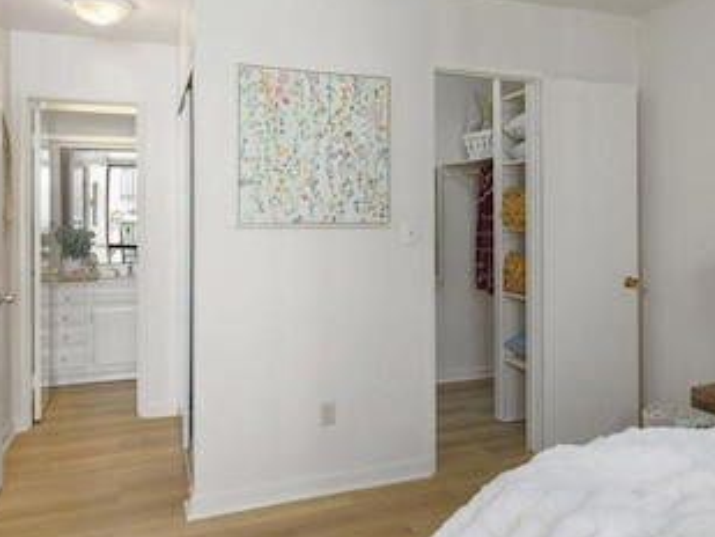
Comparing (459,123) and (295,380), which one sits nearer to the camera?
(295,380)

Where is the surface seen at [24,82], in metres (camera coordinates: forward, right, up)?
(4.68, -2.08, 1.16)

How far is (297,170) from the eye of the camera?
3268 millimetres

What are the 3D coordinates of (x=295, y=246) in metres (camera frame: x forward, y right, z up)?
(3.28, -0.28, 0.10)

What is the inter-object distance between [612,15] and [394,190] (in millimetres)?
1687

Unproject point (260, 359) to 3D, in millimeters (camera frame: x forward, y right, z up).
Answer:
(3222, -437, -433)

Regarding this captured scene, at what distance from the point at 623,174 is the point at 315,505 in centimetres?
241

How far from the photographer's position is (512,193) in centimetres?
441

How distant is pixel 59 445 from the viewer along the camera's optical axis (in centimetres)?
420

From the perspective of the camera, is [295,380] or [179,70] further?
[179,70]

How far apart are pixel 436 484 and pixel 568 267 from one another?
137 cm

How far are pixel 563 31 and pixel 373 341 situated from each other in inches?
78.8

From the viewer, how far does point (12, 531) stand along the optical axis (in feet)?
9.79

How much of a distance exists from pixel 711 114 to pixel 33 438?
4304 millimetres

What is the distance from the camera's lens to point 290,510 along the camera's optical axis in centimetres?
310

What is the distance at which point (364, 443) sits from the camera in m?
3.36

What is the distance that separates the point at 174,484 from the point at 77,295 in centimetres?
279

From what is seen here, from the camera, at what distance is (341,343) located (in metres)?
3.34

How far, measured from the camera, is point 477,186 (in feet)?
18.3

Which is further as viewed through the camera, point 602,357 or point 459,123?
point 459,123

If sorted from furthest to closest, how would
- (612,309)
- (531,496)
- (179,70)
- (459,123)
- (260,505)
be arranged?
(459,123) → (179,70) → (612,309) → (260,505) → (531,496)

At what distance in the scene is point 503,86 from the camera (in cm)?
472

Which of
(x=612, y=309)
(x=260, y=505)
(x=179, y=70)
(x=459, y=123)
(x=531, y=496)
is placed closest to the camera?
(x=531, y=496)
